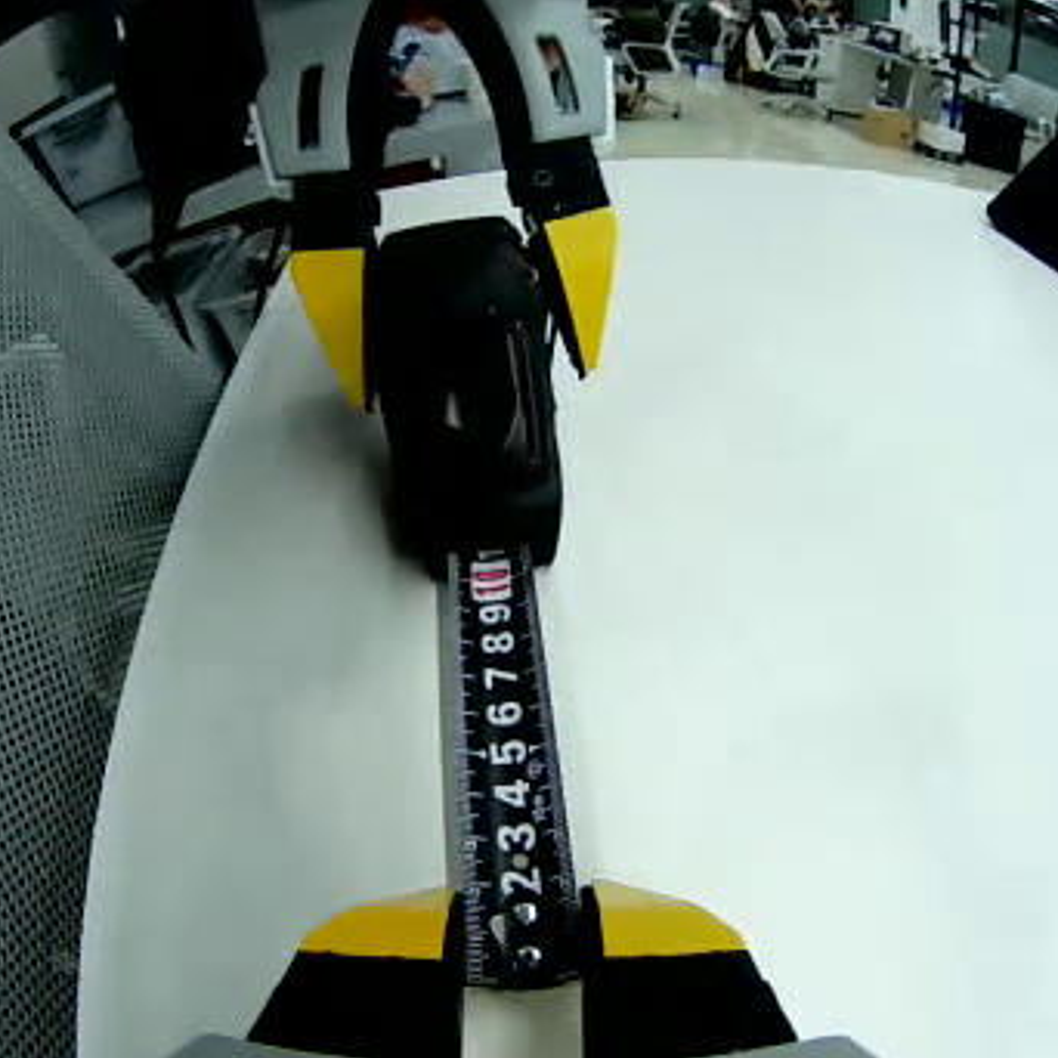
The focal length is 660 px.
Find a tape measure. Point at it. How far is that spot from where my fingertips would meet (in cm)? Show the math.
Where the fingertips would meet: pixel (523, 885), depth ≈ 12.5 cm
Tape measure: pixel (502, 765), depth ≈ 14.1 cm
Forward = object depth − fingertip depth = 14.1 − 12.5 = 1.6 cm
Right of the fingertips ≈ -0.4 cm
Down from the fingertips ≈ -2.2 cm
Total distance = √(forward² + right² + down²) = √(1.6² + (-0.4)² + (-2.2)²) = 2.7 cm
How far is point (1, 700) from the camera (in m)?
0.15
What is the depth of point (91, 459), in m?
0.21
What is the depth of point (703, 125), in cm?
311.3
